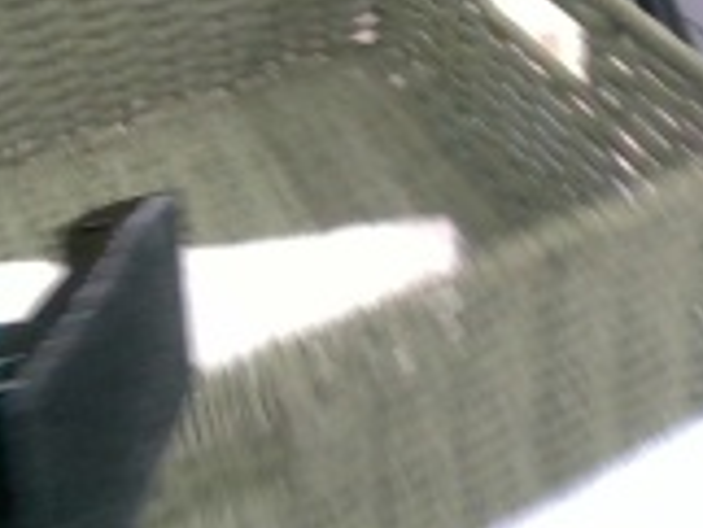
How distant is the point at pixel <264, 294> from the surface at <98, 37>? Reply in plain English.
Answer: The straight-line distance between the surface at <98, 37> and the point at pixel <264, 294> is 15 cm.
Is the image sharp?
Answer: No, it's blurry
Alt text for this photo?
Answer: A blurry close-up of a woven, basket-like object with a dark gripper finger at the left.
Guess how far the surface at <351, 32> is from the lens. Reply in plain English.
Answer: The range from the camera to the surface at <351, 32> is 47 cm.
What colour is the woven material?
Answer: Olive green
